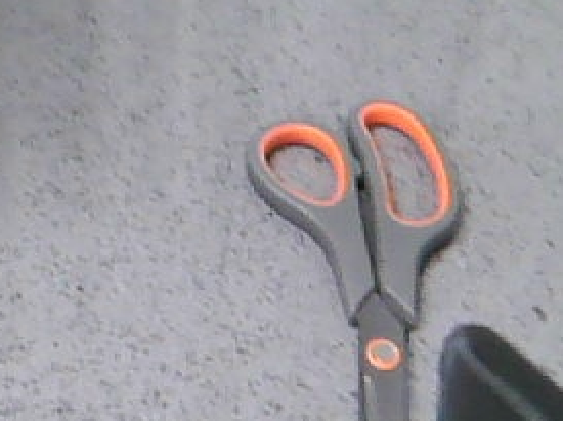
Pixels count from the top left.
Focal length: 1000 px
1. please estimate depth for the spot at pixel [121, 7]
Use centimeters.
45.1cm.
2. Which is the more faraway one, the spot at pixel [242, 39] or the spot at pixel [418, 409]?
The spot at pixel [242, 39].
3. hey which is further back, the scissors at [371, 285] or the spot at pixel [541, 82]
The spot at pixel [541, 82].
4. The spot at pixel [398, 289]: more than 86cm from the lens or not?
No.
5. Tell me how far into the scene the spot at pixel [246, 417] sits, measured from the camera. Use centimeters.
32.1cm.
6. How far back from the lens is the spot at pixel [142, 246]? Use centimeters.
36.1cm.
